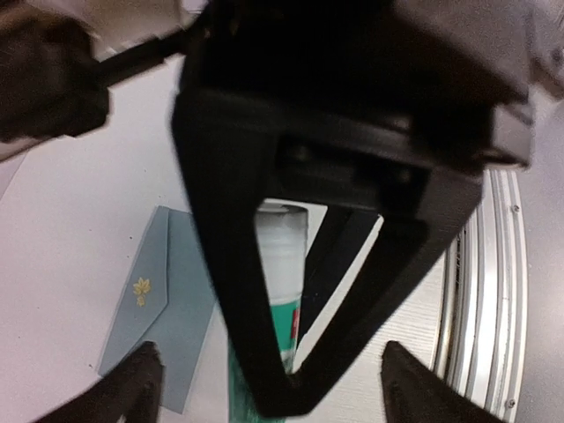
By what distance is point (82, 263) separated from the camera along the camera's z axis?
1.085 feet

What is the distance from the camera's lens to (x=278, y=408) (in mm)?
72

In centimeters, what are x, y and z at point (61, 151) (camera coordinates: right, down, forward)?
(-37.1, -9.6, 42.7)

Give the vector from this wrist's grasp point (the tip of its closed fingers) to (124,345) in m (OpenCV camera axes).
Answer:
(-0.166, 0.102, 0.188)

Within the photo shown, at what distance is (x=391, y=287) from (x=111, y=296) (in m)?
0.341

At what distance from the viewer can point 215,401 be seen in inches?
9.97

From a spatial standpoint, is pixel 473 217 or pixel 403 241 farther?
pixel 473 217

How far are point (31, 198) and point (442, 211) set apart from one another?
0.550m

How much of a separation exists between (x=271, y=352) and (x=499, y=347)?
32.7 cm

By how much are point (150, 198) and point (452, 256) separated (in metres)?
0.380

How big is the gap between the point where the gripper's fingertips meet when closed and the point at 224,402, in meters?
0.219

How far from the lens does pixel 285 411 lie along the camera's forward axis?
72 millimetres

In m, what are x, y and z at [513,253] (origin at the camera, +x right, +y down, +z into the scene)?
(0.295, 0.058, 0.285)

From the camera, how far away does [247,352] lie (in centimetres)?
6.3

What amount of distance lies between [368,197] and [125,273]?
33.8cm

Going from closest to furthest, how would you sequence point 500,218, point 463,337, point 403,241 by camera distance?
point 403,241, point 463,337, point 500,218

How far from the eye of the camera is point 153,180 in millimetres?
380

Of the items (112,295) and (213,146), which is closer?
(213,146)

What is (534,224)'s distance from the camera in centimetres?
30.0

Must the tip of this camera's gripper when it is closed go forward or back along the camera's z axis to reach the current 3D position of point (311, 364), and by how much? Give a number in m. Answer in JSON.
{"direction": "back", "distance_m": 0.021}

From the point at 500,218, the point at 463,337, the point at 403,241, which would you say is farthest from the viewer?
the point at 500,218

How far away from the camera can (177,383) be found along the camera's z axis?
0.859 ft

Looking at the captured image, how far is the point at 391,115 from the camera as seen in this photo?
0.046m

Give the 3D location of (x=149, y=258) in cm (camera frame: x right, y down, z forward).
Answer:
(-14.6, 6.1, 32.8)

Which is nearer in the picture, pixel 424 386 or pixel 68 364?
pixel 424 386

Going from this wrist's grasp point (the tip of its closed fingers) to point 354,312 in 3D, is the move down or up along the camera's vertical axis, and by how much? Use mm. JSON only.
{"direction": "up", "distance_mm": 27}

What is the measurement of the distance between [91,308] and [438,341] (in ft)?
1.308
